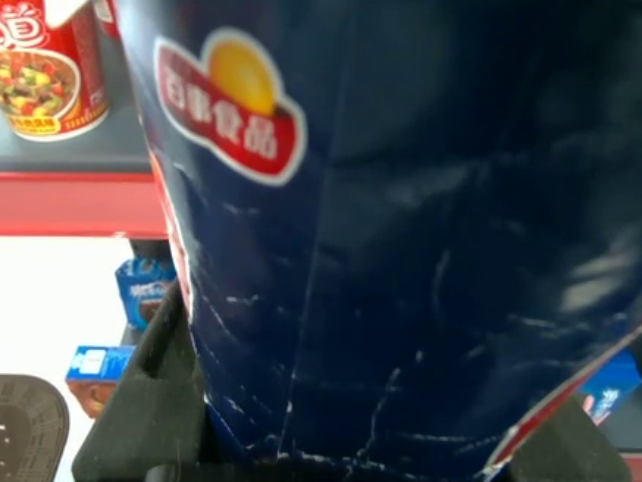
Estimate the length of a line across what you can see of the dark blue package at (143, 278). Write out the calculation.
Real size ≈ 7.7 cm
Edges: (125, 309), (154, 260)
Size in the image = √((154 - 125)² + (309 - 260)²) = 57 px
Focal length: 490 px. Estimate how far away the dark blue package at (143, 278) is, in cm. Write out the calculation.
Depth = focal length × real size / size in the image = 490 × 7.7 / 57 = 66.2 cm
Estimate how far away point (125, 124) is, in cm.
31.1
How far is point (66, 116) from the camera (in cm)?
29.1
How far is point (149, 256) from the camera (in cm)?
64.3
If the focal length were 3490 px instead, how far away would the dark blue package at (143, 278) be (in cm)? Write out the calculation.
Depth = focal length × real size / size in the image = 3490 × 7.7 / 57 = 471.5 cm
